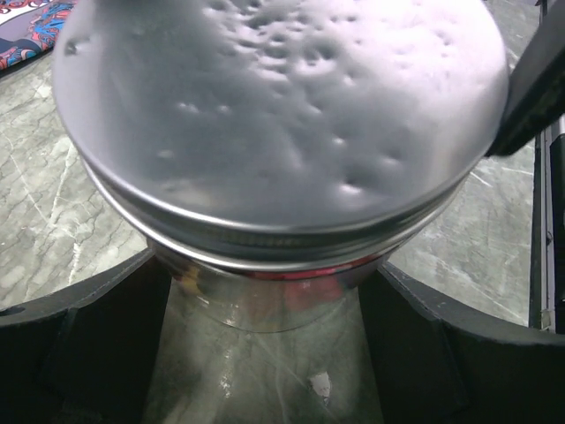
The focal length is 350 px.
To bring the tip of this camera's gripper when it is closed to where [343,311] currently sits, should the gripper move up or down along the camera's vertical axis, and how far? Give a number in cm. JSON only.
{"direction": "down", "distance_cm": 2.3}

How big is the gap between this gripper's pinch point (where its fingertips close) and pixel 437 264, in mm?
80

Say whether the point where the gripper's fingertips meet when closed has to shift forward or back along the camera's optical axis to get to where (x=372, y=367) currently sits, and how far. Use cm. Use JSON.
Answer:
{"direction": "back", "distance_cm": 2.3}

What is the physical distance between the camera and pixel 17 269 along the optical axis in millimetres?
146

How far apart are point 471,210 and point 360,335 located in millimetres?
96

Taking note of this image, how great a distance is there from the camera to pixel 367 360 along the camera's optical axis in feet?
0.440

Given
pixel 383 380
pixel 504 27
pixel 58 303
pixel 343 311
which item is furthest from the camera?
pixel 504 27

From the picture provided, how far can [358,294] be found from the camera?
0.150 metres

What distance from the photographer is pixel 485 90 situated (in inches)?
2.21

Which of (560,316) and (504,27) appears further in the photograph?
(504,27)

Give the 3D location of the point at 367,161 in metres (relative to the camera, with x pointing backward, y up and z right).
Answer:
(-0.049, 0.008, 0.012)

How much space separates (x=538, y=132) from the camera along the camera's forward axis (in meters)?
0.056

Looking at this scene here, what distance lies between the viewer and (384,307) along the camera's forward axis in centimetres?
11.3

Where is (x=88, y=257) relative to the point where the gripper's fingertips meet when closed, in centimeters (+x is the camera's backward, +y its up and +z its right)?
(-0.2, -0.1, -7.9)

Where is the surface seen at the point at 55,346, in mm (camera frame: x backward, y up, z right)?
(-70, -27, -47)

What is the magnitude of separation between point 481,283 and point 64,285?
0.183 metres

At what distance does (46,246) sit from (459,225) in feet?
0.649

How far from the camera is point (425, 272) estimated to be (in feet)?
0.520

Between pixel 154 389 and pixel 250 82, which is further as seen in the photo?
pixel 154 389

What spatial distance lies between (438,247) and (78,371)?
0.153m

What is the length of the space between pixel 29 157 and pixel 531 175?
283 millimetres

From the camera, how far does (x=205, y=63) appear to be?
0.055m

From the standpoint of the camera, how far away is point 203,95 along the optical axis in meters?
0.053

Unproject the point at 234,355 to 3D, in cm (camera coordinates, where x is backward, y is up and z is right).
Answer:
(-13.2, -5.4, -1.8)

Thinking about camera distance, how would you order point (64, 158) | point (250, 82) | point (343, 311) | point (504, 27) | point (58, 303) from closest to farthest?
point (250, 82) → point (58, 303) → point (343, 311) → point (64, 158) → point (504, 27)

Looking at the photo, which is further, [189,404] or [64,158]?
[64,158]

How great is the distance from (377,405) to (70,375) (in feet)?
0.333
